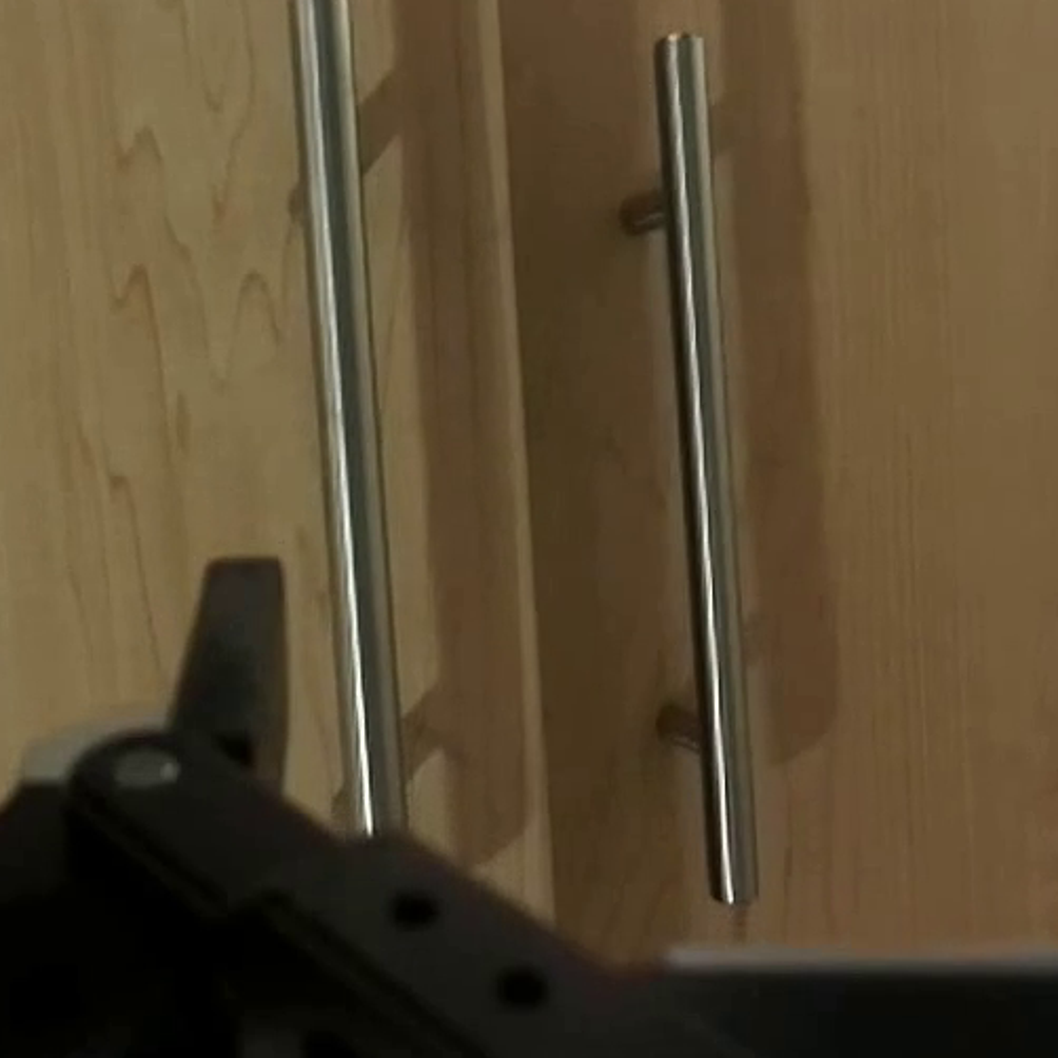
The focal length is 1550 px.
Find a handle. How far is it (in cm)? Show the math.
Position in the image: (679, 209)
Edge pixels: (657, 44), (719, 899)
Apparent size = √((719 - 657)² + (899 - 44)²) = 857 px
Actual size ≈ 20.2 cm
Depth = focal length · actual size / apparent size = 1550 · 20.2 / 857 = 36.5 cm
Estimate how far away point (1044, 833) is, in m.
0.427
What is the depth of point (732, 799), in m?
0.364
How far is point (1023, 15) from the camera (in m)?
0.426
